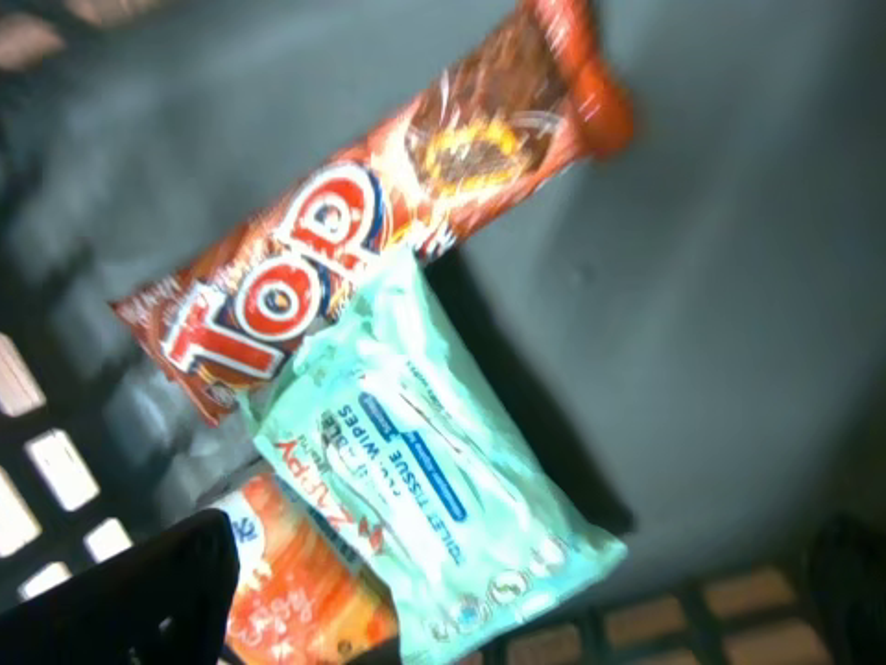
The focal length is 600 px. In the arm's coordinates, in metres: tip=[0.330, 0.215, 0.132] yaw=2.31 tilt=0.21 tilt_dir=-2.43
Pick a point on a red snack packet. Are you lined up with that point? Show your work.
Red snack packet: pixel (521, 111)
Going straight down, the gripper lands at: (515, 352)
Offset right in the image ≈ 0.002 m
Offset up in the image ≈ 0.074 m
Image right, in the arm's axes = (cos(yaw), sin(yaw)) = (cos(2.31), sin(2.31)) = (-0.674, 0.739)
Image up, in the arm's axes = (-sin(yaw), cos(yaw)) = (-0.739, -0.674)
Move = offset right · image right + offset up · image up = 0.002 · (-0.674, 0.739) + 0.074 · (-0.739, -0.674) = (-0.056, -0.048) m
Target = tip + move = (0.330, 0.215) + (-0.056, -0.048) = (0.274, 0.167) m
Distance to move = √((-0.056)² + (-0.048)²) = 0.074 m
Lined up (within 0.02 m)? 0.074 ≥ 0.02, so no
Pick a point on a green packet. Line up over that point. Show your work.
Green packet: pixel (390, 436)
Going straight down, the gripper lands at: (515, 352)
Offset right in the image ≈ -0.037 m
Offset up in the image ≈ -0.019 m
Image right, in the arm's axes = (cos(yaw), sin(yaw)) = (cos(2.31), sin(2.31)) = (-0.674, 0.739)
Image up, in the arm's axes = (-sin(yaw), cos(yaw)) = (-0.739, -0.674)
Move = offset right · image right + offset up · image up = -0.037 · (-0.674, 0.739) + (-0.019) · (-0.739, -0.674) = (0.039, -0.015) m
Target = tip + move = (0.330, 0.215) + (0.039, -0.015) = (0.369, 0.200) m
Distance to move = √(0.039² + (-0.015)²) = 0.042 m
Lined up already (within 0.02 m)? 0.042 ≥ 0.02, so no
